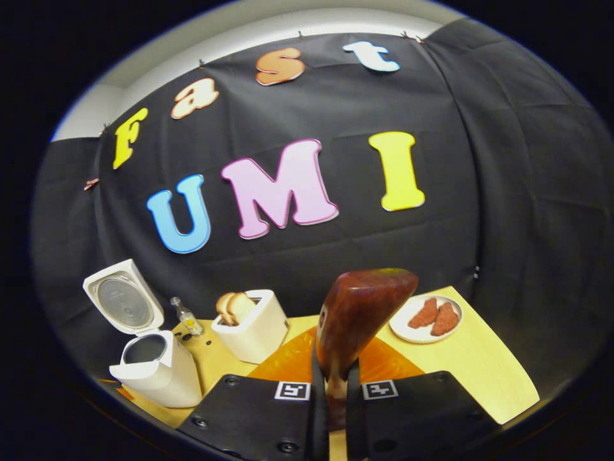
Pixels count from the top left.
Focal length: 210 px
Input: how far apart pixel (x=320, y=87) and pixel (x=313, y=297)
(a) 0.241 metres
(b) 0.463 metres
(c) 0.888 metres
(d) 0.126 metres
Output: c
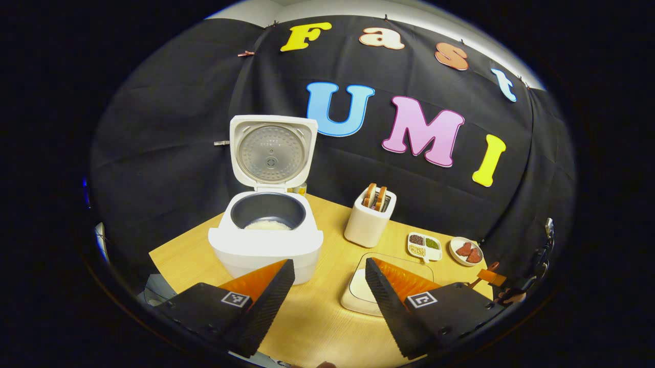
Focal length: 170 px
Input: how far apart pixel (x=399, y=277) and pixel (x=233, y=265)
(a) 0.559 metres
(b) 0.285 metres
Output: b
